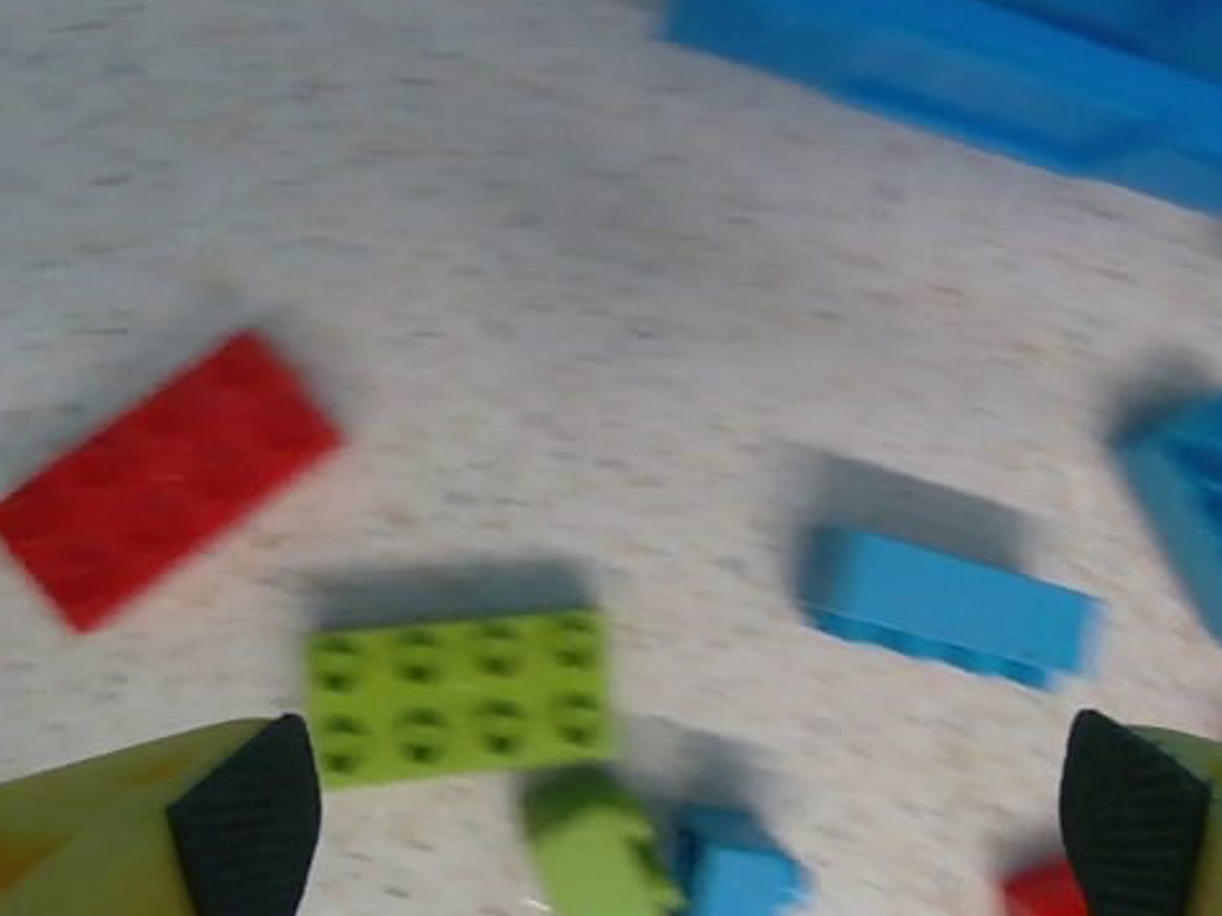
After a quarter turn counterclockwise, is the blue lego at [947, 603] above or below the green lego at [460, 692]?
above
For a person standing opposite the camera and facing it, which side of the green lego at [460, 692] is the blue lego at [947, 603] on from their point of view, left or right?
left
